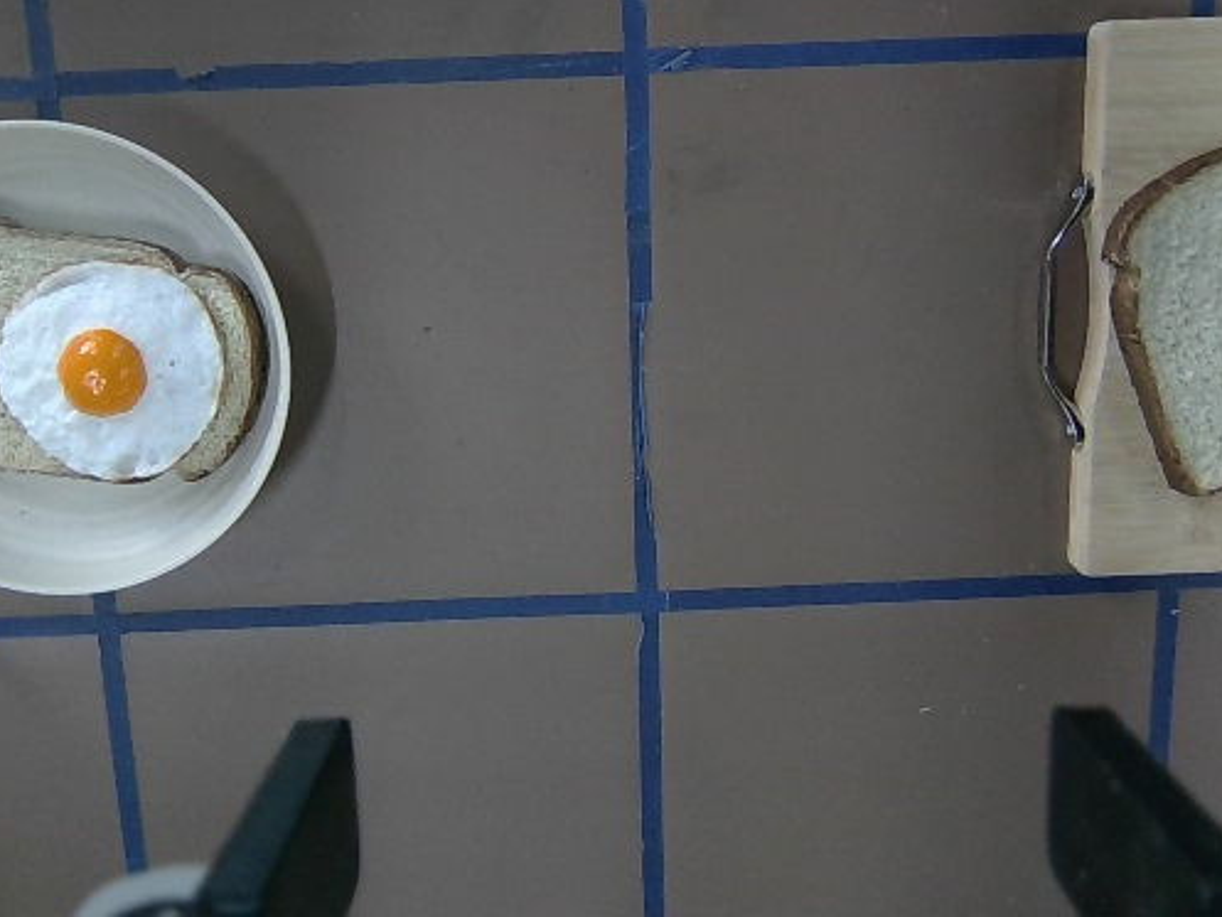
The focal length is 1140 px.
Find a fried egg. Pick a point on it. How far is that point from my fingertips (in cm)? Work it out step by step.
Where the fingertips would meet: at (696, 746), depth ≈ 16.0 cm
Fried egg: at (109, 352), depth ≈ 46.4 cm
Ahead = object depth − fingertip depth = 46.4 − 16.0 = 30.4 cm
Right of the fingertips ≈ -21.9 cm
Down from the fingertips ≈ -4.6 cm
Straight-line distance = √(ahead² + right² + down²) = √(30.4² + (-21.9)² + (-4.6)²) = 37.7 cm
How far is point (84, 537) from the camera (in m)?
0.50
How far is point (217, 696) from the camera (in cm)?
52.3
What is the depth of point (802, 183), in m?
0.48
